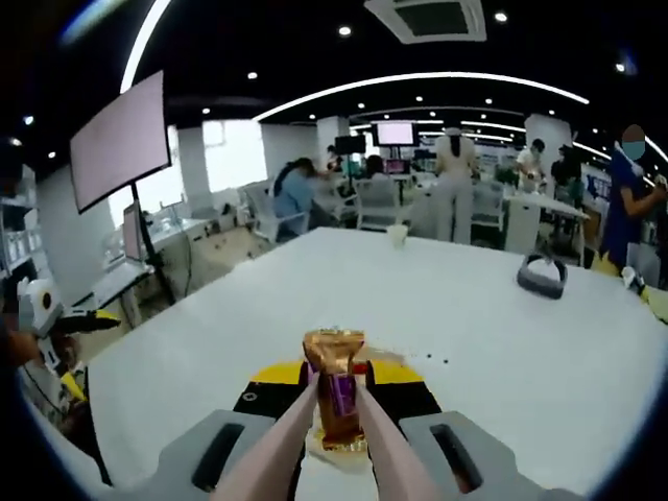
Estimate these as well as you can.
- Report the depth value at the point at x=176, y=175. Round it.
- About 342 centimeters
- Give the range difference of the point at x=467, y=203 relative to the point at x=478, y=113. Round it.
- About -212 centimeters
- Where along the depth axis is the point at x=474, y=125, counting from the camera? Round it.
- About 433 centimeters
